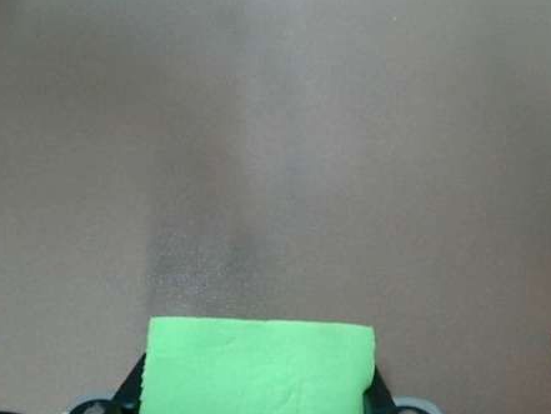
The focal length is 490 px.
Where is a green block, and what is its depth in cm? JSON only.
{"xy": [251, 410], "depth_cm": 11.8}
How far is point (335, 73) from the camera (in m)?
0.230
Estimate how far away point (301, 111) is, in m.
0.223
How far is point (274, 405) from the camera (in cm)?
11.9
